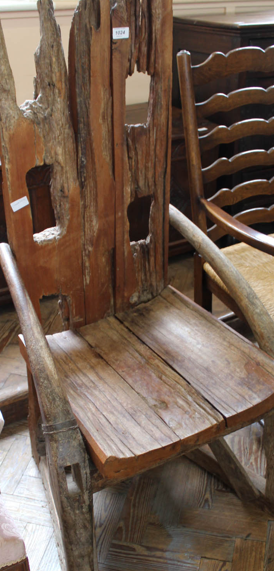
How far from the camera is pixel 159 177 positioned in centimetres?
147

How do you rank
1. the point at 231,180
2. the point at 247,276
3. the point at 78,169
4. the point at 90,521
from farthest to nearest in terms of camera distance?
the point at 231,180 → the point at 247,276 → the point at 78,169 → the point at 90,521

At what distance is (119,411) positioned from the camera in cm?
119

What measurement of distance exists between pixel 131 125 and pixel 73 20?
28cm

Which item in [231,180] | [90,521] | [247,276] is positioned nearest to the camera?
[90,521]

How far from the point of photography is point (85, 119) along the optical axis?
1302 millimetres

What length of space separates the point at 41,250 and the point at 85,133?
30cm

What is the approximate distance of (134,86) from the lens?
282 cm

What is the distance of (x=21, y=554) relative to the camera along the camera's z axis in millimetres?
1077

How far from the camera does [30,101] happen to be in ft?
4.02

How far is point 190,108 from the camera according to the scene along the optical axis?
69.0 inches

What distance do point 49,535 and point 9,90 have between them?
1.15 metres

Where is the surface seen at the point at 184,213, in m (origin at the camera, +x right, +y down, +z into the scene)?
(0.22, -0.34, 2.59)

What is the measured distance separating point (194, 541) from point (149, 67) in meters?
1.24

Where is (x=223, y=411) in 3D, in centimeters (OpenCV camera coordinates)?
(19, 27, 117)

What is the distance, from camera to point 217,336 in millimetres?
1407

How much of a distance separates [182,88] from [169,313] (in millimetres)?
733

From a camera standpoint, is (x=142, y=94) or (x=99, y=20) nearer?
(x=99, y=20)

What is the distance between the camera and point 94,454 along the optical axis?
42.4 inches

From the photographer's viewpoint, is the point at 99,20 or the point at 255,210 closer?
the point at 99,20

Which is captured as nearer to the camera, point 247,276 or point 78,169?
point 78,169

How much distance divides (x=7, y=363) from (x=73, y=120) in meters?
1.07

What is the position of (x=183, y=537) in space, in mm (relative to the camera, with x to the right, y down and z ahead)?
(128, 686, 1479)
